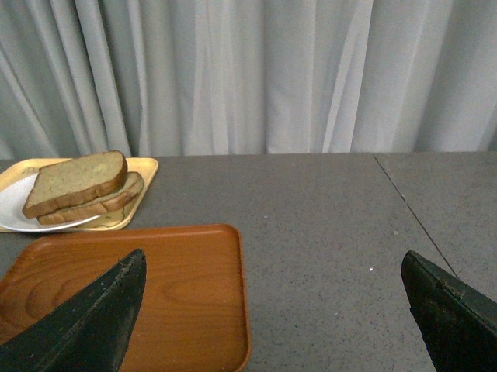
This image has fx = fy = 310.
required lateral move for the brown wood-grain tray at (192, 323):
left
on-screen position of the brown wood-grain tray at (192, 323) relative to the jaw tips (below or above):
below
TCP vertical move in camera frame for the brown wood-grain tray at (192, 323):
down
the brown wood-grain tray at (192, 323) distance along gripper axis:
146 mm
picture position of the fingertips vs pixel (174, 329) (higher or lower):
higher
